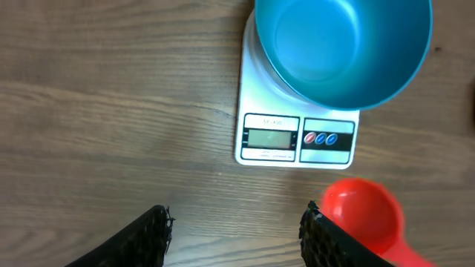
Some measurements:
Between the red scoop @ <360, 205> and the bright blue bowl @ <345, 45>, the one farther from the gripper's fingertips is the bright blue bowl.
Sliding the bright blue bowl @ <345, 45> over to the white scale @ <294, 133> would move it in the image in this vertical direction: down.
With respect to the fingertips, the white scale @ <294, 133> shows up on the right side of the frame.
